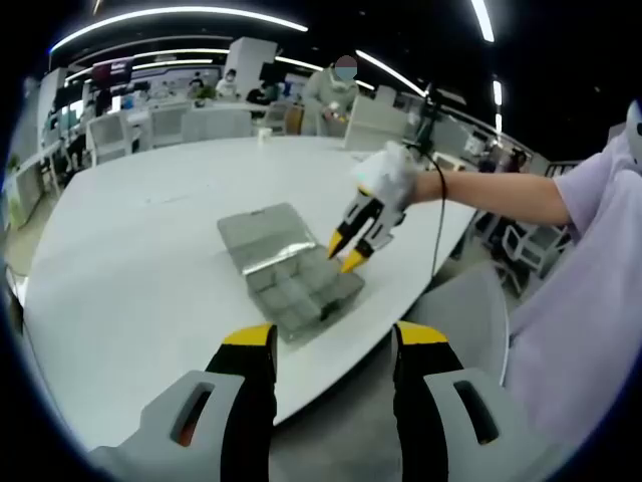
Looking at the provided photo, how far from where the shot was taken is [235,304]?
303 mm

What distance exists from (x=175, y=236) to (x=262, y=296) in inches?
10.62

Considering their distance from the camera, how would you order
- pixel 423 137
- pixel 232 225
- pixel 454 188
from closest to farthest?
pixel 454 188, pixel 232 225, pixel 423 137

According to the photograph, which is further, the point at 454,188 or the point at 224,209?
the point at 224,209

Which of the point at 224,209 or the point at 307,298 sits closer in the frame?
the point at 307,298

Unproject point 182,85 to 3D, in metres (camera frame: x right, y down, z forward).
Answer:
(-3.774, -3.761, 3.456)

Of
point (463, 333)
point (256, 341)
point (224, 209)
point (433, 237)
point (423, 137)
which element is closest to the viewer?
point (256, 341)

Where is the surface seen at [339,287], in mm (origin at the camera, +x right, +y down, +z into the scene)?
(15, 85, 328)

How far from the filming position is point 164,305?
253 millimetres

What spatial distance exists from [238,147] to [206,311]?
90.7cm

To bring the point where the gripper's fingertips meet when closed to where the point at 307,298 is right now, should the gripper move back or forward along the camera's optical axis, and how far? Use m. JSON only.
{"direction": "forward", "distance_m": 0.176}

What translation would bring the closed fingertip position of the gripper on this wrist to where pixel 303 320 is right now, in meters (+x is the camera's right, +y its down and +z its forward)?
(-0.033, 0.067, 0.145)

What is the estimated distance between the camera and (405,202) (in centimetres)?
27.7

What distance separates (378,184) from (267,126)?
2.930m

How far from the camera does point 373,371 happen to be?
278 millimetres

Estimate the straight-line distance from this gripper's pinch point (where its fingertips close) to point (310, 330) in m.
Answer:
0.200

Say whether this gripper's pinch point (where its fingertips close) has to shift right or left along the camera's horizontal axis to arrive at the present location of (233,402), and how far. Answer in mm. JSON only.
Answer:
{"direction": "left", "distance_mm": 27}

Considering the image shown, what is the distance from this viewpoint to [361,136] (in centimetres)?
128.1

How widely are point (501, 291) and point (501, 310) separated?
0.044 meters

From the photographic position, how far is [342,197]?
703 mm

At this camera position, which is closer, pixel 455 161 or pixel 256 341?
pixel 256 341

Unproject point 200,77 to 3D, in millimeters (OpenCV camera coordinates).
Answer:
(-3300, -3951, 3577)

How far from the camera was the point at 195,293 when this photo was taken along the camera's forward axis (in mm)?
293

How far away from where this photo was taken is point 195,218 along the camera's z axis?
443mm

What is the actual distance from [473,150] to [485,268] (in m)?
5.831

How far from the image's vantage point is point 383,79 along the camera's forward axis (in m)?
4.397

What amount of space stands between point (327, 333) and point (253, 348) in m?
0.252
